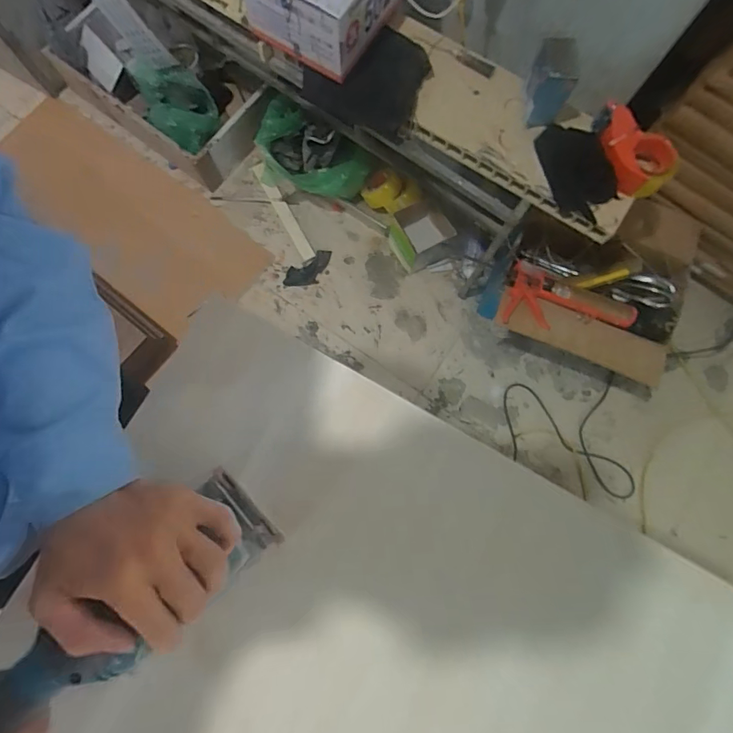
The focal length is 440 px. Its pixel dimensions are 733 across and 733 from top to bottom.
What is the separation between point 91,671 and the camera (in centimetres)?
28.6

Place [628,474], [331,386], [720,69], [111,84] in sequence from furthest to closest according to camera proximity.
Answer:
[111,84], [628,474], [720,69], [331,386]

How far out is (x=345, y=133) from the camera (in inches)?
45.48

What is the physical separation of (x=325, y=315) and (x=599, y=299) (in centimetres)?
73.8

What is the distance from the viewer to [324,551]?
1.463 feet

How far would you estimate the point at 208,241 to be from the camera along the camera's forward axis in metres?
1.366

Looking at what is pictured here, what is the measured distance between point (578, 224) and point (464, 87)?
1.159 ft

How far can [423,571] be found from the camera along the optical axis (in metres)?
0.443

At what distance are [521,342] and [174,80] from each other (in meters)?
1.263

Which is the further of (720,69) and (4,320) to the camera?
(720,69)

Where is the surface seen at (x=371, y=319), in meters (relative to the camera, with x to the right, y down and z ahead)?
(0.017, -0.142, 1.326)

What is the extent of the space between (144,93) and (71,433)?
143.9 centimetres

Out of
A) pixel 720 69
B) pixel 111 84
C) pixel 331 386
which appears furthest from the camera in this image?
pixel 111 84

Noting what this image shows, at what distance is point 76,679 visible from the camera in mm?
284

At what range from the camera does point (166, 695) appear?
0.411m

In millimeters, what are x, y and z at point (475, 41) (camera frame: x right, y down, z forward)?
(254, -759, 1015)

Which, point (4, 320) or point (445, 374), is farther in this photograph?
point (445, 374)

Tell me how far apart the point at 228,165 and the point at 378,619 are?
53.40 inches

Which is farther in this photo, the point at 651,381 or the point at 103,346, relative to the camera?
the point at 651,381

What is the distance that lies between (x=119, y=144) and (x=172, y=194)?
228mm

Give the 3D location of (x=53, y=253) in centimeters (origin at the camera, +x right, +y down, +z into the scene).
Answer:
(-22.4, -8.1, 31.1)

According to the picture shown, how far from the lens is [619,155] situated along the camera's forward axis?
0.788 m

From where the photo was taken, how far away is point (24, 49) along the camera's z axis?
48.30 inches
